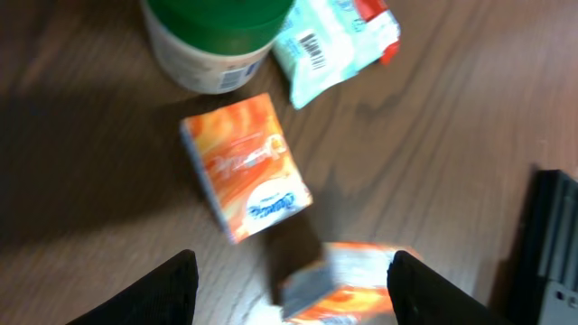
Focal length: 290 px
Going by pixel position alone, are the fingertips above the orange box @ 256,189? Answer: no
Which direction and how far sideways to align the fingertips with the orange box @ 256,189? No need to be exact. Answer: left 2 centimeters
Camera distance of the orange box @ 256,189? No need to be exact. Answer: 16 centimeters
